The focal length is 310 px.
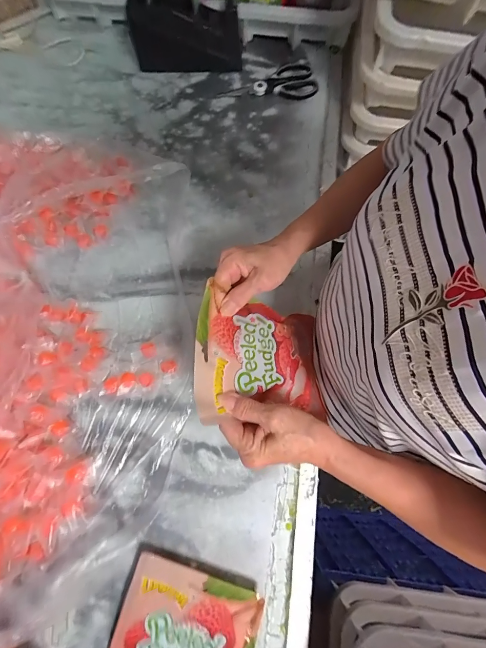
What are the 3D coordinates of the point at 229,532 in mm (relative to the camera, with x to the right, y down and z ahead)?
(-17, 267, 396)

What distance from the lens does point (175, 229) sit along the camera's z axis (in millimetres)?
519

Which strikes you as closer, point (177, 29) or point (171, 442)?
point (171, 442)

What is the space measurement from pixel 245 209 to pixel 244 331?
0.891 feet

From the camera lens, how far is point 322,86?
607 millimetres

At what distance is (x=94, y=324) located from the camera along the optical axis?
47.7cm

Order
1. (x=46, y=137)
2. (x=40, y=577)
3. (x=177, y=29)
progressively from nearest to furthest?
(x=40, y=577)
(x=46, y=137)
(x=177, y=29)

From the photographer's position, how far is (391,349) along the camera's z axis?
9.77 inches

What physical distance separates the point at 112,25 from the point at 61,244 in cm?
51.1

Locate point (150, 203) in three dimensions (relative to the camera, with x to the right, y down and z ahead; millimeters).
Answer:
(-158, -207, 532)

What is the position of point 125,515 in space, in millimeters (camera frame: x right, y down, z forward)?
(-151, 247, 399)

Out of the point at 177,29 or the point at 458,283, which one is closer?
the point at 458,283

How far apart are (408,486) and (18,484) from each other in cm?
44.5

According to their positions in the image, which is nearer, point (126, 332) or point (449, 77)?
point (449, 77)

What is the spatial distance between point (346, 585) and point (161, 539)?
1.122 feet

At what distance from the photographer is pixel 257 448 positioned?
0.969ft

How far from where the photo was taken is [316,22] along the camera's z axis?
58.8 cm

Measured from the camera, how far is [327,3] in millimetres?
580

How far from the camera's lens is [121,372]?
17.47 inches

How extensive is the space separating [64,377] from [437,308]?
1.446ft

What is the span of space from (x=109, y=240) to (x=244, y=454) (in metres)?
0.409

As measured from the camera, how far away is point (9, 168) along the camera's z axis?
0.480 meters

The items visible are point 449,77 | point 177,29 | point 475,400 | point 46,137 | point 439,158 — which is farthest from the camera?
point 177,29
